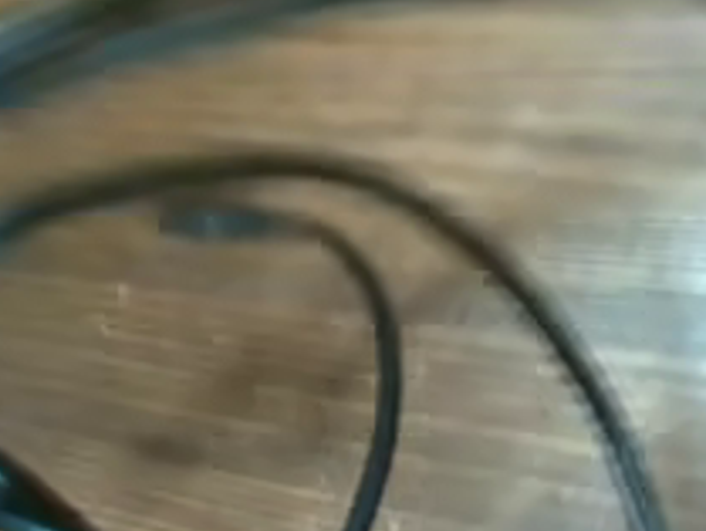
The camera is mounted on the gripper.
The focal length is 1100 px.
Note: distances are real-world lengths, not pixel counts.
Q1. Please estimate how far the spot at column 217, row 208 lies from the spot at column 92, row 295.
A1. It comes to 4.8 centimetres.

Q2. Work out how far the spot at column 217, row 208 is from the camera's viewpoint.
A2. It's 28.9 centimetres away.

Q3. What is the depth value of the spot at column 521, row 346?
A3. About 25.0 centimetres from the camera.

